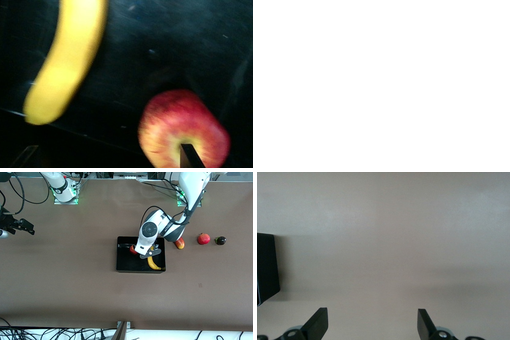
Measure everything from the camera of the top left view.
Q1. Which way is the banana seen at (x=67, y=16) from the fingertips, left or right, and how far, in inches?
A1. left by 1.4 inches

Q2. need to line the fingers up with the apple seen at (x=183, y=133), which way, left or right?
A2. right

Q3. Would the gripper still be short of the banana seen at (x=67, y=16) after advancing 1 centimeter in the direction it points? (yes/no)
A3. yes

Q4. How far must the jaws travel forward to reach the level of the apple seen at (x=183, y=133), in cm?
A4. 1.7 centimeters

